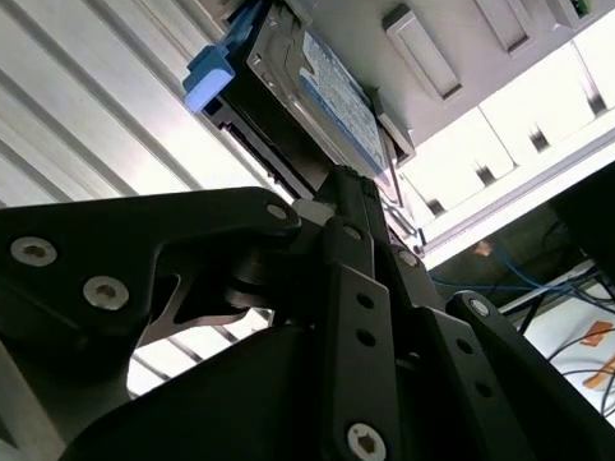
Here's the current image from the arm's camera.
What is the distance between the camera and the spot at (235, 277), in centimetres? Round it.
11
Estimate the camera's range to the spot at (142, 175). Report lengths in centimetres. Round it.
34
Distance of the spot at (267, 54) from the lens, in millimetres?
169
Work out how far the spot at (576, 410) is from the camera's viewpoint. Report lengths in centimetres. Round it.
9
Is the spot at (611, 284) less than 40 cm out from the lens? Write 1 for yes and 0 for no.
0
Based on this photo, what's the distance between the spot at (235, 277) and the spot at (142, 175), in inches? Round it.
10
